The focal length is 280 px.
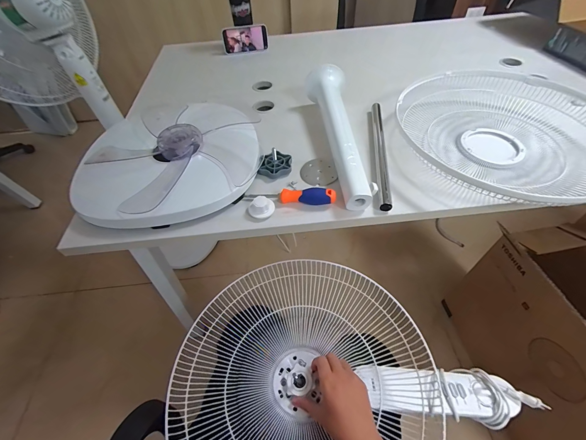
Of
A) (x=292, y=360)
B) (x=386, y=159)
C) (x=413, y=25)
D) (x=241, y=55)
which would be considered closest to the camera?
(x=292, y=360)

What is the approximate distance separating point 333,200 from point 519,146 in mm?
444

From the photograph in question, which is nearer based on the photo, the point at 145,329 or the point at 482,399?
the point at 482,399

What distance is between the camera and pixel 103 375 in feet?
3.590

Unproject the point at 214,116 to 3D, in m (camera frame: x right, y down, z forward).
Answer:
(-0.201, -0.267, 0.710)

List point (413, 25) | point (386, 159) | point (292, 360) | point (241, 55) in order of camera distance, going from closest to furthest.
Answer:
point (292, 360) < point (386, 159) < point (241, 55) < point (413, 25)

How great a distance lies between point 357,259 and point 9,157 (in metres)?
1.970

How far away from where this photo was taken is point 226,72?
1049 mm

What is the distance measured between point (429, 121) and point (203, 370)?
742 millimetres

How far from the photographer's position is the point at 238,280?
1.913ft

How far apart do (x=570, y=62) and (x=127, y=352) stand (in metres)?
1.858

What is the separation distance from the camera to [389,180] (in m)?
0.561

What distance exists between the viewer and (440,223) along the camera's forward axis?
134.7 cm

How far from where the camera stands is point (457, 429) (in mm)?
899

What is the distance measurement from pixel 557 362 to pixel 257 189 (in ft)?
2.806

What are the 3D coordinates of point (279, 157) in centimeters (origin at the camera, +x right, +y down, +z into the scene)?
(-3.0, -13.7, 60.8)

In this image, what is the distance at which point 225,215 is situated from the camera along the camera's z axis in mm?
547

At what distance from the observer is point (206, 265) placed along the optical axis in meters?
1.311

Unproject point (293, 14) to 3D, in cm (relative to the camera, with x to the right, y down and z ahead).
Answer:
(0.4, -123.0, 165.6)

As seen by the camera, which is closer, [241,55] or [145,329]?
[241,55]

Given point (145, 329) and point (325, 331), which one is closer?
point (325, 331)

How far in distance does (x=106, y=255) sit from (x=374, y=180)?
120.5 cm

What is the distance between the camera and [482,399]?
21.29 inches
